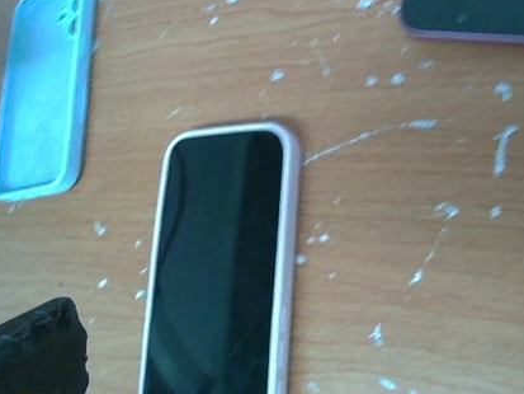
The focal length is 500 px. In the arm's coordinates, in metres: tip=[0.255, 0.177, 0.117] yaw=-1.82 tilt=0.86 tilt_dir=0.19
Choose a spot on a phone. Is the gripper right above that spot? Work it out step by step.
Phone: pixel (213, 369)
Where the gripper would land: (457, 310)
Gap right in the picture: about -0.105 m
Gap up in the picture: about -0.025 m
Picture right, in the arm's axes = (cos(yaw), sin(yaw)) = (cos(-1.82), sin(-1.82)) = (-0.247, -0.969)
Picture up, in the arm's axes = (-sin(yaw), cos(yaw)) = (0.969, -0.247)
Move = gap right * picture right + gap up * picture up = -0.105 * (-0.247, -0.969) + (-0.025) * (0.969, -0.247) = (0.002, 0.108) m
Target = tip + move = (0.255, 0.177) + (0.002, 0.108) = (0.257, 0.285) m
Length of the move = sqrt(0.002^2 + 0.108^2) = 0.108 m
Lined up (within 0.02 m)? 0.108 >= 0.02, so no
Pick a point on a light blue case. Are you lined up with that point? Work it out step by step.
Light blue case: pixel (38, 150)
Where the gripper would land: (457, 310)
Gap right in the picture: about -0.261 m
Gap up in the picture: about 0.099 m
Picture right, in the arm's axes = (cos(yaw), sin(yaw)) = (cos(-1.82), sin(-1.82)) = (-0.247, -0.969)
Picture up, in the arm's axes = (-sin(yaw), cos(yaw)) = (0.969, -0.247)
Move = gap right * picture right + gap up * picture up = -0.261 * (-0.247, -0.969) + 0.099 * (0.969, -0.247) = (0.160, 0.228) m
Target = tip + move = (0.255, 0.177) + (0.160, 0.228) = (0.415, 0.405) m
Length of the move = sqrt(0.160^2 + 0.228^2) = 0.279 m
Lined up (within 0.02 m)? 0.279 >= 0.02, so no
